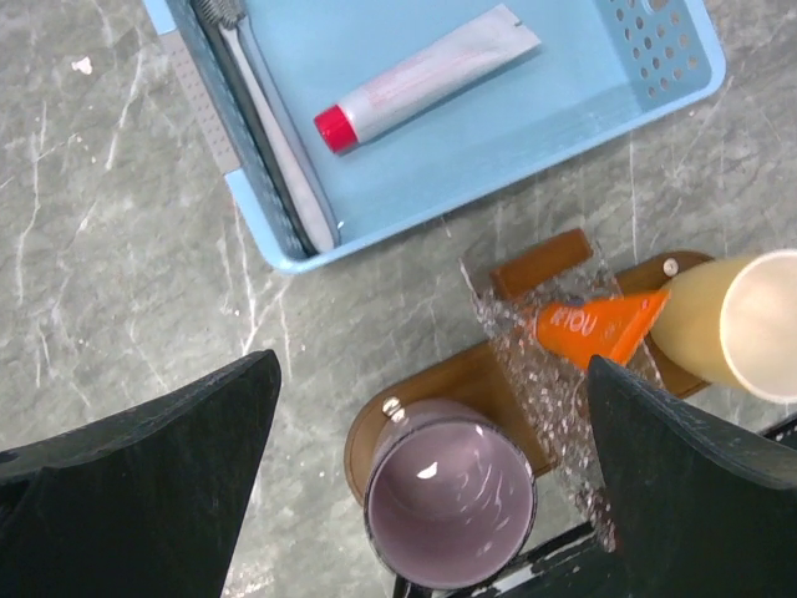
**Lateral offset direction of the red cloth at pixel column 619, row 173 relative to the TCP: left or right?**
No red cloth in view, so I can't say.

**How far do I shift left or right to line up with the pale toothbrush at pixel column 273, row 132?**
11.5cm left or so.

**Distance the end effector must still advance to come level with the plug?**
I don't see the plug anywhere in the frame.

